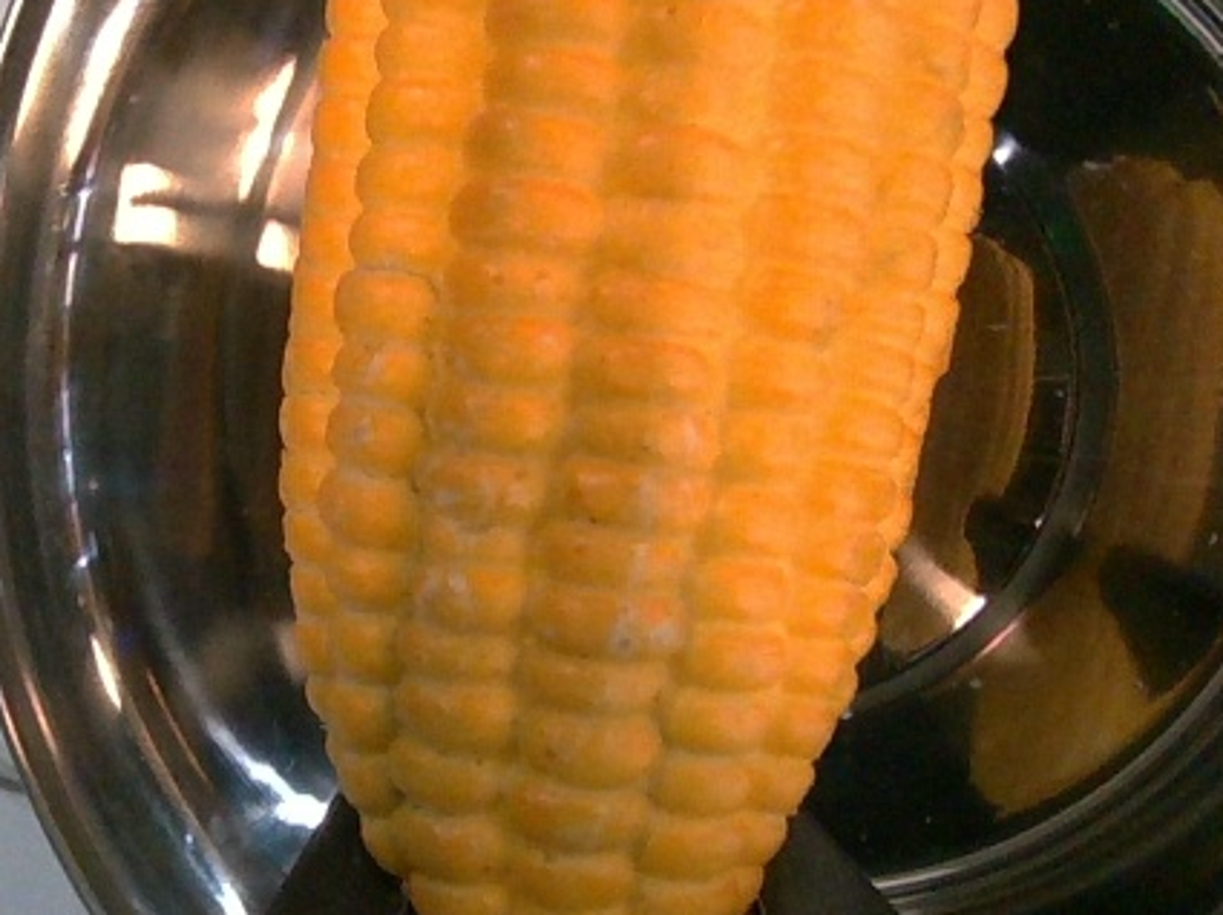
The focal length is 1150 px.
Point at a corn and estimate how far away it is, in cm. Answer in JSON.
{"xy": [625, 340], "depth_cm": 6.3}
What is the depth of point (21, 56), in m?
0.196
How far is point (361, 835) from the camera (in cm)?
7.4
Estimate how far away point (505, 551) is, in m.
0.065
